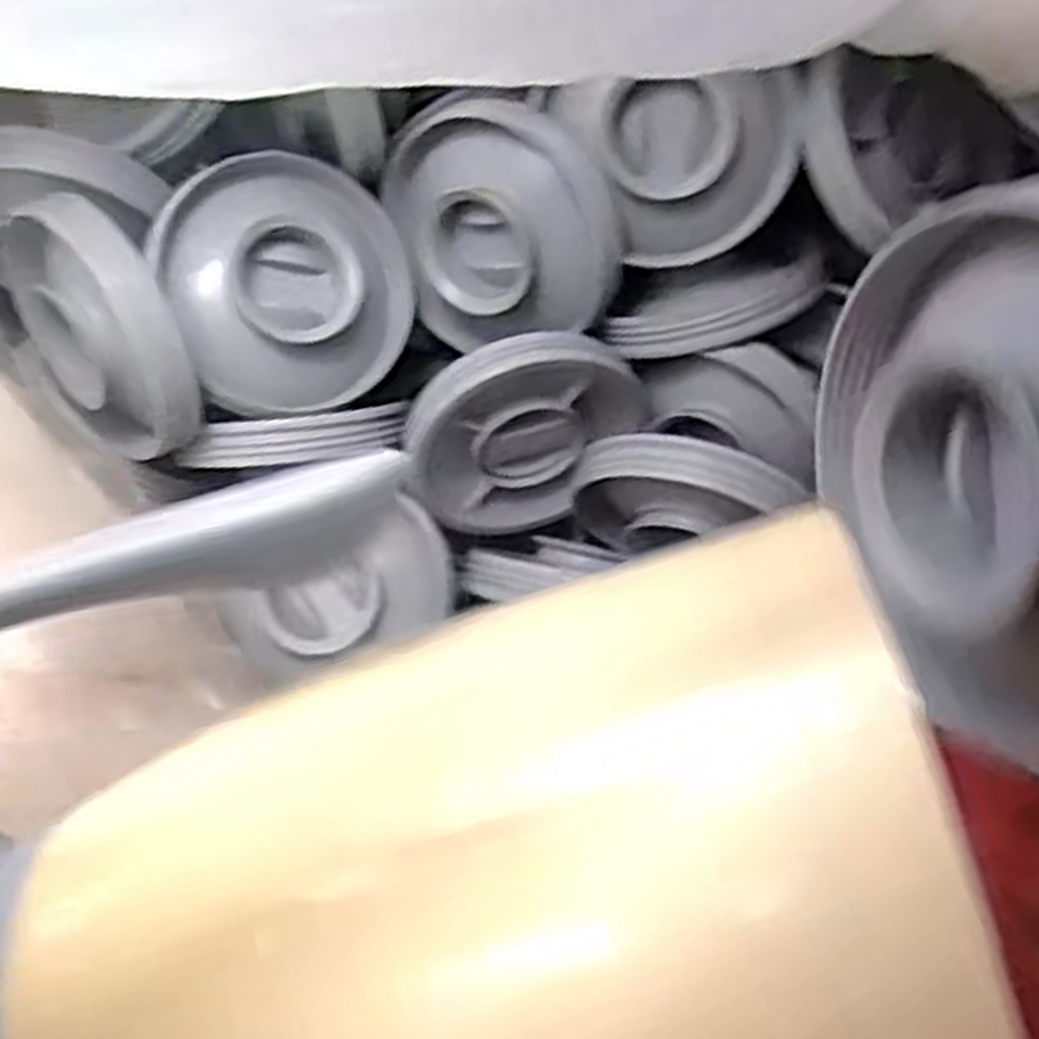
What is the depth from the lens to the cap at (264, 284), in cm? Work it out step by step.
Opposite edges: (157, 280), (412, 280)
Actual size parallel to the image plane ≈ 13.7 cm
Size in the image = 412 − 157 = 255 px
Focal length ≈ 1100 px
Depth = focal length × actual size ÷ size in the image = 1100 × 13.7 ÷ 255 = 59.1 cm
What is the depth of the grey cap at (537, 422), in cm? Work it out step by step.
Opposite edges: (404, 427), (640, 427)
Actual size parallel to the image plane ≈ 13.1 cm
Size in the image = 640 − 404 = 236 px
Depth = focal length × actual size ÷ size in the image = 1100 × 13.1 ÷ 236 = 61.1 cm
